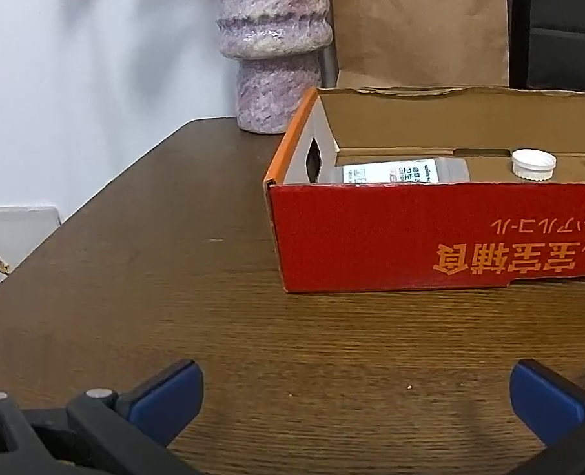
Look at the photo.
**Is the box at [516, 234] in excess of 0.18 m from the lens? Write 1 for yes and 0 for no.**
1

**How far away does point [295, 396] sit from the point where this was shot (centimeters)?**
21.1 cm.

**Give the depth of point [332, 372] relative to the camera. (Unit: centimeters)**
22.1 cm.

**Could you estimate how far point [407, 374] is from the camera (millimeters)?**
213 mm.

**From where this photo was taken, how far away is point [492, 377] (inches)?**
8.0 in.

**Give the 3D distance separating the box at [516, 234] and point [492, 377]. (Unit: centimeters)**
7.8 cm.

